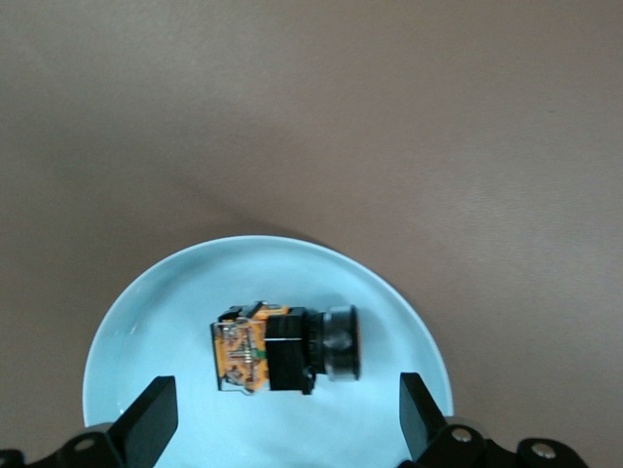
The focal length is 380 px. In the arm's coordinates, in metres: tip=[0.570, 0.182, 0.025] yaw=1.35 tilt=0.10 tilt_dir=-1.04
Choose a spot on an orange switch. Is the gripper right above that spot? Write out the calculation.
Orange switch: at (283, 347)
Where the gripper would land: (292, 375)
Gap right in the picture ≈ -0.004 m
Gap up in the picture ≈ 0.012 m
Picture right, in the arm's axes = (cos(yaw), sin(yaw)) = (cos(1.35), sin(1.35)) = (0.219, 0.976)
Picture up, in the arm's axes = (-sin(yaw), cos(yaw)) = (-0.976, 0.219)
Move = gap right · picture right + gap up · picture up = -0.004 · (0.219, 0.976) + 0.012 · (-0.976, 0.219) = (-0.013, -0.001) m
Goal = tip + move = (0.570, 0.182) + (-0.013, -0.001) = (0.557, 0.181) m
Length of the move = √((-0.013)² + (-0.001)²) = 0.013 m
Lined up (within 0.02 m)? 0.013 < 0.02, so yes
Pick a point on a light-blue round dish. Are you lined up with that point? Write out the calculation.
Light-blue round dish: at (176, 323)
Where the gripper would land: (292, 375)
Gap right in the picture ≈ -0.065 m
Gap up in the picture ≈ 0.012 m
Picture right, in the arm's axes = (cos(yaw), sin(yaw)) = (cos(1.35), sin(1.35)) = (0.219, 0.976)
Picture up, in the arm's axes = (-sin(yaw), cos(yaw)) = (-0.976, 0.219)
Move = gap right · picture right + gap up · picture up = -0.065 · (0.219, 0.976) + 0.012 · (-0.976, 0.219) = (-0.026, -0.061) m
Goal = tip + move = (0.570, 0.182) + (-0.026, -0.061) = (0.544, 0.121) m
Length of the move = √((-0.026)² + (-0.061)²) = 0.066 m
Lined up (within 0.02 m)? 0.066 ≥ 0.02, so no
